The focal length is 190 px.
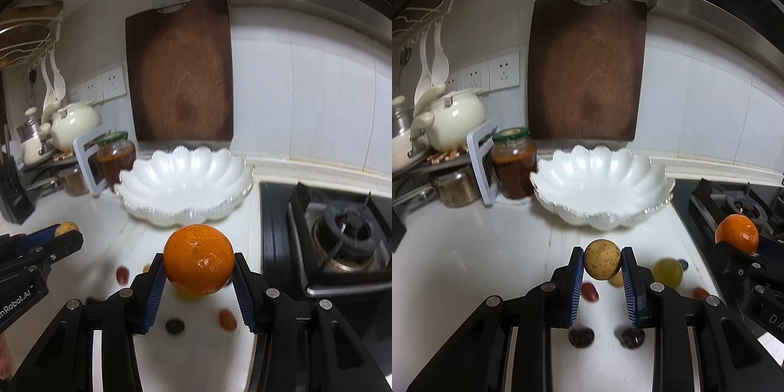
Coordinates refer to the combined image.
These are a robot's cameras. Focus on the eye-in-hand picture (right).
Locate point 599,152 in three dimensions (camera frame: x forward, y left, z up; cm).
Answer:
(47.8, -2.8, 11.3)

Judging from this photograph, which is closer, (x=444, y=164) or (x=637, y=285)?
(x=637, y=285)

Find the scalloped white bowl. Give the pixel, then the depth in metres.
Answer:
(574, 168), 0.453 metres

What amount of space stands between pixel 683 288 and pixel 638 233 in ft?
0.415

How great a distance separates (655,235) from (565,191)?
0.211 meters

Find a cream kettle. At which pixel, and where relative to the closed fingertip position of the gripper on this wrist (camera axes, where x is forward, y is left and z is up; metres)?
[453,118], offset (0.156, 0.291, 0.204)

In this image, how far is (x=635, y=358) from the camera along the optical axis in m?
0.145

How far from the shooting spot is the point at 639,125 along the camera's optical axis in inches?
18.09

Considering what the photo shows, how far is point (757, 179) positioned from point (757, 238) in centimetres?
68.0

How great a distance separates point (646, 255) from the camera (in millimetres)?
276

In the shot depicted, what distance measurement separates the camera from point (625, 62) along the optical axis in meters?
0.339

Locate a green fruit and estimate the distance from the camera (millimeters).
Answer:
[667,273], 203 millimeters

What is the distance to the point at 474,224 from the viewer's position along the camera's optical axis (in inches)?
12.98

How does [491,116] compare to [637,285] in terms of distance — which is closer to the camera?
[637,285]

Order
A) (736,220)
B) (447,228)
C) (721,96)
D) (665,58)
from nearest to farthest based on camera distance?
(736,220) < (447,228) < (665,58) < (721,96)

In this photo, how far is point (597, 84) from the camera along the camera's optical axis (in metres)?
0.372

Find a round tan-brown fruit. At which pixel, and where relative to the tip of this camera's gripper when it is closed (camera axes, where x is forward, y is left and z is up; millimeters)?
[602,258], offset (-21, 1, 3)

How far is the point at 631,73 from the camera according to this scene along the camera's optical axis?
0.354m

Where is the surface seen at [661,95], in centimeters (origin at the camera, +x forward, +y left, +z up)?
(40.8, -18.6, 26.6)

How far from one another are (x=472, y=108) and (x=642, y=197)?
42.7 centimetres

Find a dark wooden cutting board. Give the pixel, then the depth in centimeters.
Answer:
(586, 69), 35.2 centimeters

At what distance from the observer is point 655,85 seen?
39.3 centimetres
